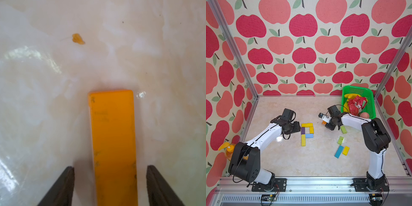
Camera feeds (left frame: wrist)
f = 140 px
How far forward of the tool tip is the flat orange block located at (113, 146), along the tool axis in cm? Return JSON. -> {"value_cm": 0.6}
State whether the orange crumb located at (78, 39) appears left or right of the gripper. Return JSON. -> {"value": "left"}
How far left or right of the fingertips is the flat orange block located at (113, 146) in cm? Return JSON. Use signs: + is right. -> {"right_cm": 0.4}
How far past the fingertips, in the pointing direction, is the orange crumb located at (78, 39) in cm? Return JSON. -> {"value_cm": 3.9}
